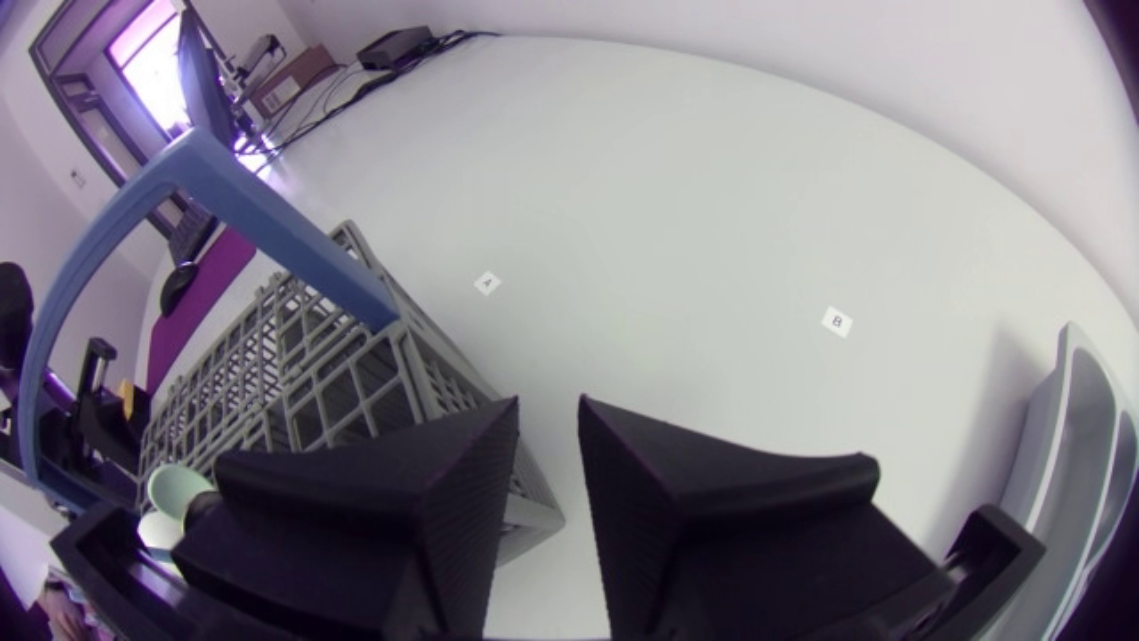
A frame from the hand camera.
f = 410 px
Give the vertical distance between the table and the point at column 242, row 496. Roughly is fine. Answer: 18cm.
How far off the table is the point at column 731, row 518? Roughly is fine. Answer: 16cm.
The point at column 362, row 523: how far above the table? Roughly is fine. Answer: 17cm.
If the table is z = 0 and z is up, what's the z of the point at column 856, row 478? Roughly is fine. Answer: 15cm.
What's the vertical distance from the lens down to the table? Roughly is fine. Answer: 21cm.
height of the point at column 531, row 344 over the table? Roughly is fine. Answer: 0cm.
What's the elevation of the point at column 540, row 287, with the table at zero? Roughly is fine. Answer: 0cm.
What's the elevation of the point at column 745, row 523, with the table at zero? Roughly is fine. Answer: 16cm.
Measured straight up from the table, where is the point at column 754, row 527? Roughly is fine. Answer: 16cm.
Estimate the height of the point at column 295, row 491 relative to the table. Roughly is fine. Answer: 18cm.
